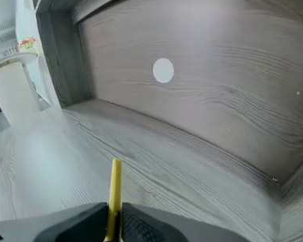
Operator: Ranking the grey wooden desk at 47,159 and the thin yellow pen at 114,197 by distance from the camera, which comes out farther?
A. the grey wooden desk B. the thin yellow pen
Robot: A
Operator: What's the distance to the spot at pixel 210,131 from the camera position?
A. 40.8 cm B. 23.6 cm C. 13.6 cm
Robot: B
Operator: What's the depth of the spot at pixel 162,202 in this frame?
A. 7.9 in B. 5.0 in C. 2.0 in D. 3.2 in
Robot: B
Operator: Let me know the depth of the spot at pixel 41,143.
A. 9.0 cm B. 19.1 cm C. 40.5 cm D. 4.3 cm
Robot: B
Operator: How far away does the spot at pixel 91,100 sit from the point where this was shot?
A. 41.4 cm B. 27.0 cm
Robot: A
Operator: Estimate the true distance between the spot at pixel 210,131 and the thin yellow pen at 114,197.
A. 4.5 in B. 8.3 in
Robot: B
